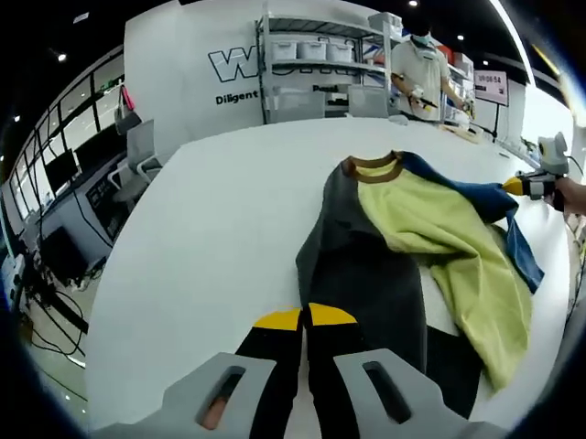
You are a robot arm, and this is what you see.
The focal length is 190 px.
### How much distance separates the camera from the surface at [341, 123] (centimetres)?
79.3 centimeters.

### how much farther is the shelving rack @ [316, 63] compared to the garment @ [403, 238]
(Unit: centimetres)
136.6 centimeters.

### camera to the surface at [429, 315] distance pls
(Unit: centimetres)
13.0 centimeters.

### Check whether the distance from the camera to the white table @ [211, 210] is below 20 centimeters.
No.

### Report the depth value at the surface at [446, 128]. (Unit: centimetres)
94.0 centimeters.

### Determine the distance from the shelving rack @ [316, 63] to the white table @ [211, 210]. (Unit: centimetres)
207.0 centimeters.

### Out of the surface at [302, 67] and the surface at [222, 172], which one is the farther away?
The surface at [302, 67].

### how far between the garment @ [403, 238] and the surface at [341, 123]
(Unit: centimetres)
77.2 centimeters.

